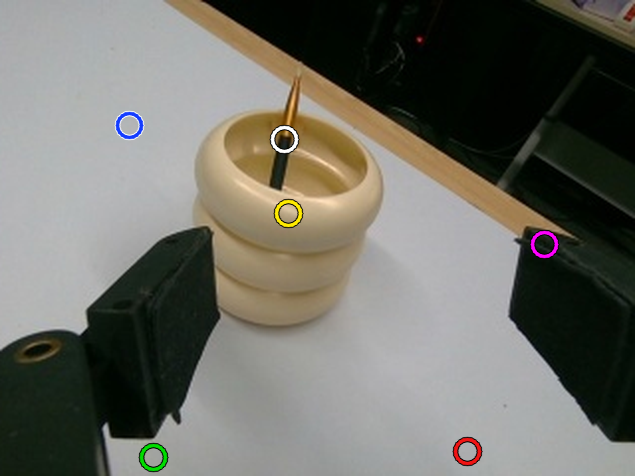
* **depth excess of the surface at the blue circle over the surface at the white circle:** 13.0 centimetres
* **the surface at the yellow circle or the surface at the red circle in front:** The surface at the yellow circle
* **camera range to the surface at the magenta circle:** 9.1 centimetres
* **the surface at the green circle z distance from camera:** 20.3 centimetres
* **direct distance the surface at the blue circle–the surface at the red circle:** 35.8 centimetres
